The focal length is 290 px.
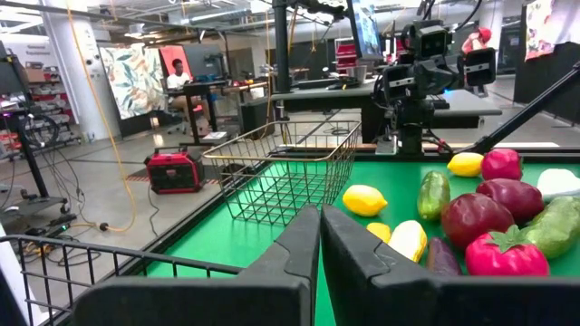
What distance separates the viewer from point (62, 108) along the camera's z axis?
198.54 inches

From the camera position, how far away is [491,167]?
21.05 inches

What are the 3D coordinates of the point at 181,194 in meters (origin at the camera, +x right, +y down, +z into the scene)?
(-1.130, 0.289, 2.986)

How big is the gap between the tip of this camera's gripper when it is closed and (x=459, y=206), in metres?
0.33

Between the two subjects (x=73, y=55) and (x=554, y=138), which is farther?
(x=73, y=55)

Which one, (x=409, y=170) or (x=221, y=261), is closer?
(x=221, y=261)

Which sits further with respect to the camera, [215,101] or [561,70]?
[215,101]

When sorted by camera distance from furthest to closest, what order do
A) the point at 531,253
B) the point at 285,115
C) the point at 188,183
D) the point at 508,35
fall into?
1. the point at 508,35
2. the point at 188,183
3. the point at 285,115
4. the point at 531,253

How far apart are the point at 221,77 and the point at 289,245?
4733 millimetres

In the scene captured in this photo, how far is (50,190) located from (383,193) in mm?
3950

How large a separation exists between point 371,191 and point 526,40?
18.112 feet

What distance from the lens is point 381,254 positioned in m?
0.07

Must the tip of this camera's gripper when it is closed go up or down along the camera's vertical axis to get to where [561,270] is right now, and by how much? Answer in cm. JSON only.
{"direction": "down", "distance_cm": 9.8}

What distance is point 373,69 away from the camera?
48.33 inches

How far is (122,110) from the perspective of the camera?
5426 mm

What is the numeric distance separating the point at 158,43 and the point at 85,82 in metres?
1.47

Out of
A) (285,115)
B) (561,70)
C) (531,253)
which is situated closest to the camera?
(531,253)

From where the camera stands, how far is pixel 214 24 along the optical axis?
17.841ft

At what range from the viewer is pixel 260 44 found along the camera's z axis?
5488 mm

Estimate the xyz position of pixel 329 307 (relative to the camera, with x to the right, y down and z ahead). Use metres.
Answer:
(0.039, 0.151, 0.312)

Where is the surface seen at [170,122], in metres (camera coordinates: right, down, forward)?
(-2.434, -0.864, 5.853)

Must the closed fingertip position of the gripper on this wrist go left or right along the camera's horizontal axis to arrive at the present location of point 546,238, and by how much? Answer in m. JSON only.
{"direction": "right", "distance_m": 0.281}

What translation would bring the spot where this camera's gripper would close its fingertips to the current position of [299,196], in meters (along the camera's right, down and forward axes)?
(0.003, 0.038, 0.447)

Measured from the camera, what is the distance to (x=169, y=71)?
15.253ft

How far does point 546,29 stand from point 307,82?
4.58 meters

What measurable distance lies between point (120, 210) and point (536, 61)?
571.9cm

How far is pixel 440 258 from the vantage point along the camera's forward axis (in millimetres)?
318
